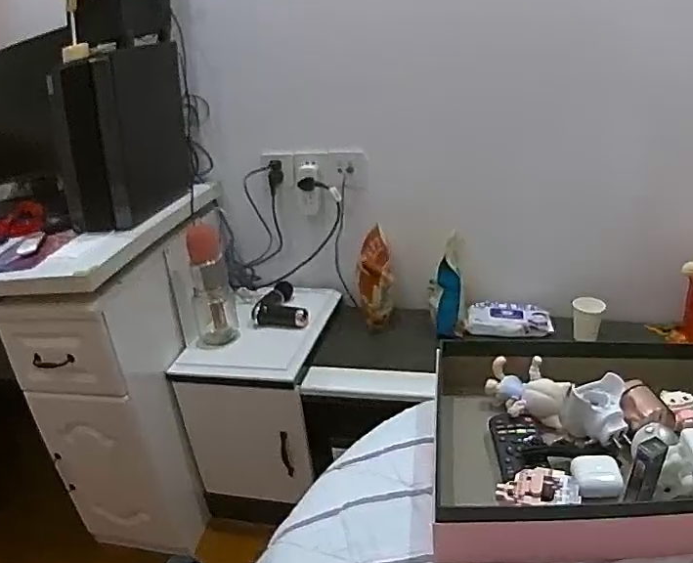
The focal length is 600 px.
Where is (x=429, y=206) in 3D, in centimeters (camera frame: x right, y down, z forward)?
(18.6, -17.4, 137.4)

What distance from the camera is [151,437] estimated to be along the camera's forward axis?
118.6 centimetres

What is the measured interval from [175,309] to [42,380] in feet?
1.090

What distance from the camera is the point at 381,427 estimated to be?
572mm

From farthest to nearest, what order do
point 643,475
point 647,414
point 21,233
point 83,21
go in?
point 21,233 > point 83,21 > point 647,414 > point 643,475

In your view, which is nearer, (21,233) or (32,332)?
(32,332)

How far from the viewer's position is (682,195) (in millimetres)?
1204

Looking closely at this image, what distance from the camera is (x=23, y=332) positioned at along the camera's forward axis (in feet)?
3.555

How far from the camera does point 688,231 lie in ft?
4.028

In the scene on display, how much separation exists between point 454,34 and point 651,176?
53.5 cm

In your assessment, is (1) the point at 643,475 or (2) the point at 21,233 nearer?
(1) the point at 643,475

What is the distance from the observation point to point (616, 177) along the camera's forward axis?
1.235 meters

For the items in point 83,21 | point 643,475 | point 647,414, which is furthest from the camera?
point 83,21

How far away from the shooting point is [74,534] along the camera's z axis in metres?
1.387

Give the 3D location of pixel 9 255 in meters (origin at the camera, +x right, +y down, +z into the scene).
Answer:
(-0.740, -0.086, 1.171)

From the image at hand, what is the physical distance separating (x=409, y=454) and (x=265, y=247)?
3.409 ft

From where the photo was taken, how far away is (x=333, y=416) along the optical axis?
3.985ft

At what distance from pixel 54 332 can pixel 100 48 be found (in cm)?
55.8

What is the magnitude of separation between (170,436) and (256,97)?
78.7 cm

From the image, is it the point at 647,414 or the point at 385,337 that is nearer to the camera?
the point at 647,414

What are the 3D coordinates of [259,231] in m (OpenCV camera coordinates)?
(-0.217, -0.128, 1.490)

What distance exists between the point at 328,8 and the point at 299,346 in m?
0.747

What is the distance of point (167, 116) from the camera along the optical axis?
4.189 feet
